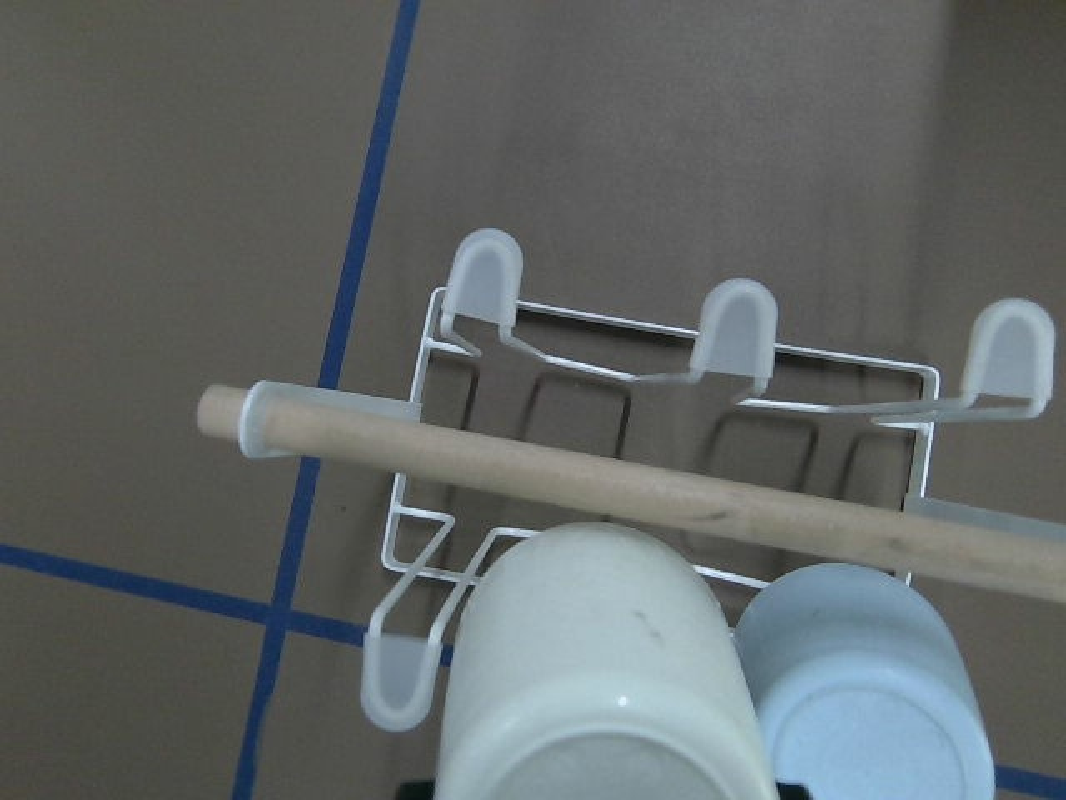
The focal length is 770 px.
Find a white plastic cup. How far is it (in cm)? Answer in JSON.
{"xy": [597, 687], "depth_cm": 13.0}
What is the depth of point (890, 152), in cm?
35.3
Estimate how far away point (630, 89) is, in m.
0.366
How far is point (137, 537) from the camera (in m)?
0.376
